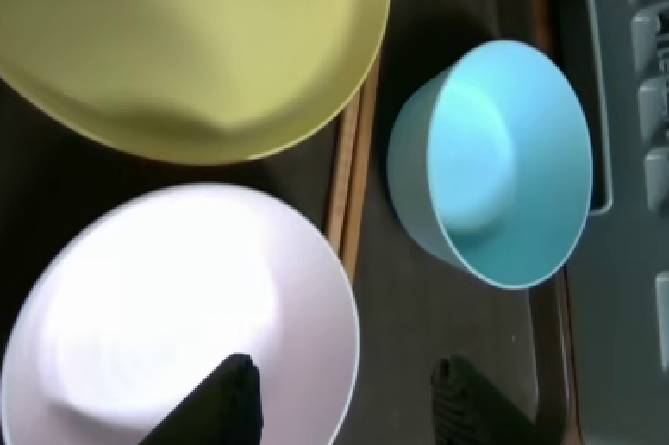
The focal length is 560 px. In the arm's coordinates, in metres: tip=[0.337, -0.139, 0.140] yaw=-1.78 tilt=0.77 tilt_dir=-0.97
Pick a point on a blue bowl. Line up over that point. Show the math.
Blue bowl: pixel (490, 150)
Spot straight below the gripper: (130, 294)
Error right in the picture ≈ 0.197 m
Error up in the picture ≈ 0.073 m
Picture right, in the arm's axes = (cos(yaw), sin(yaw)) = (cos(-1.78), sin(-1.78)) = (-0.208, -0.978)
Picture up, in the arm's axes = (-sin(yaw), cos(yaw)) = (0.978, -0.208)
Move = error right × picture right + error up × picture up = 0.197 × (-0.208, -0.978) + 0.073 × (0.978, -0.208) = (0.030, -0.208) m
New position = tip + move = (0.337, -0.139) + (0.030, -0.208) = (0.367, -0.347) m
Distance to move = √(0.030² + (-0.208)²) = 0.210 m
Lined up before the move (within 0.02 m)? 0.210 ≥ 0.02, so no
